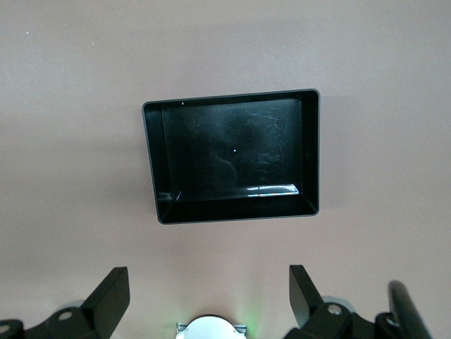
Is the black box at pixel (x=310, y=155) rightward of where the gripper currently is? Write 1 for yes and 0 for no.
1

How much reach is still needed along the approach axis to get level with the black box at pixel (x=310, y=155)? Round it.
roughly 40 cm

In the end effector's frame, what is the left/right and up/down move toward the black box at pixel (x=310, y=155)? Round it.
18 cm to the right, then 4 cm up

